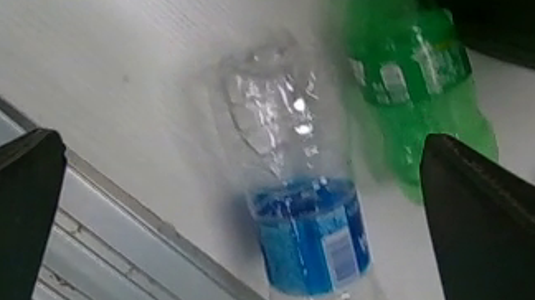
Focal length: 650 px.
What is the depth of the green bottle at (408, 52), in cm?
32.8
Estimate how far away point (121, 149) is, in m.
0.341
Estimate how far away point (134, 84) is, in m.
0.338
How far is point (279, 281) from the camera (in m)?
0.331
